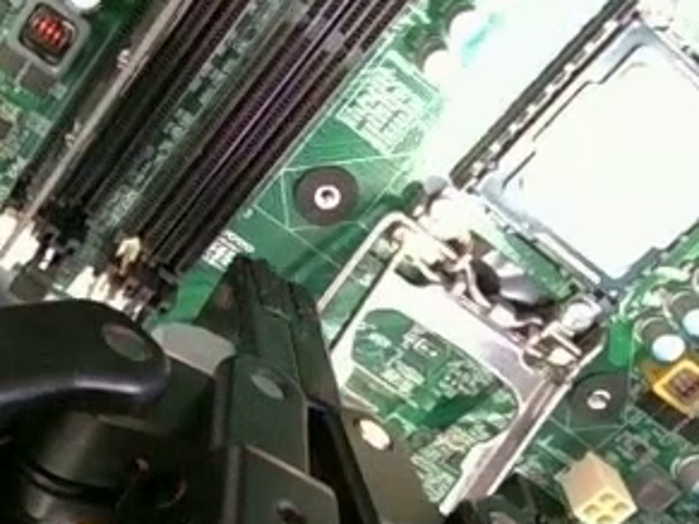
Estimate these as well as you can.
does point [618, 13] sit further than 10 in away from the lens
No.
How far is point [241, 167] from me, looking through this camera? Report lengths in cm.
17.5 cm.
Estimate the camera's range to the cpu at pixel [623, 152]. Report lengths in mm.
181 mm.
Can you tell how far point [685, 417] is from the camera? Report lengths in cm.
21.6 cm.
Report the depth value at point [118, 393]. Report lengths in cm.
10.3 cm.
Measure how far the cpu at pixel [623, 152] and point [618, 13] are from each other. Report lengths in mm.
24 mm.
